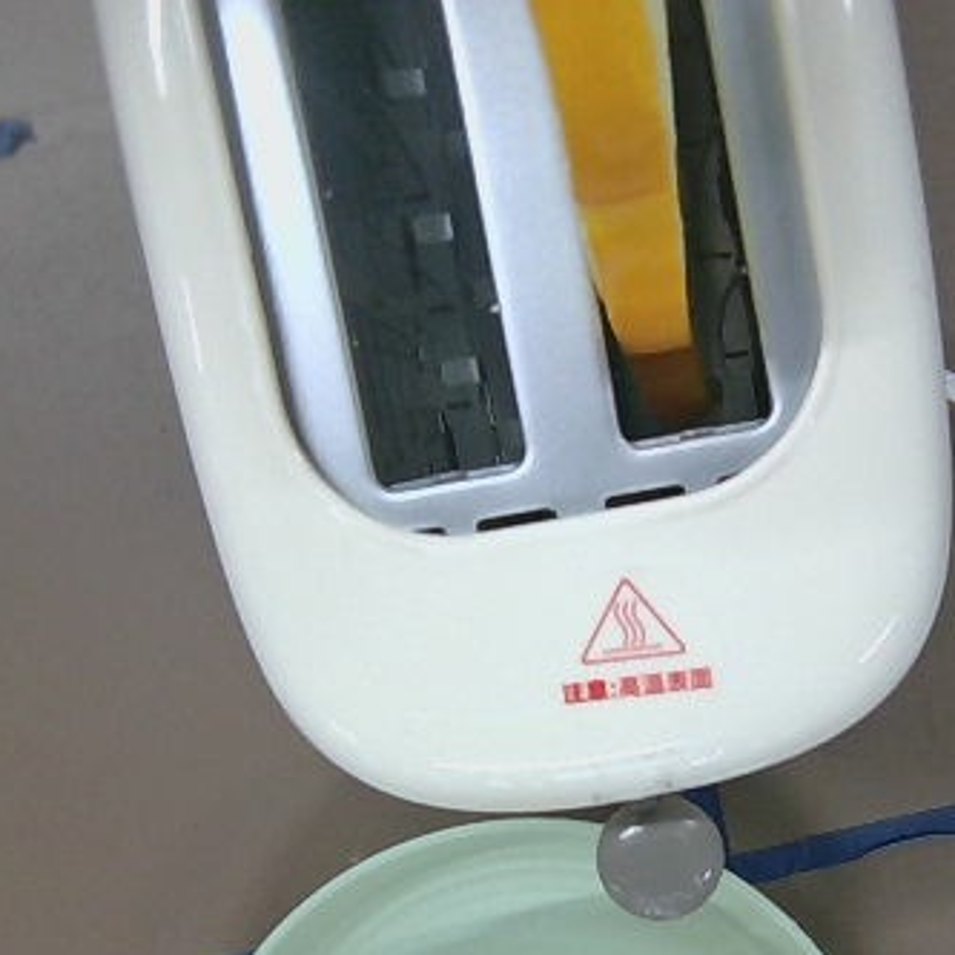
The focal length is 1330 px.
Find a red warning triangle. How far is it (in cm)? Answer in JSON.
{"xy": [629, 635], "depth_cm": 22.2}
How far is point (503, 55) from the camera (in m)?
0.214
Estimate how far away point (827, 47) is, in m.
0.211
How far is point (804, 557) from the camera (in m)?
0.222
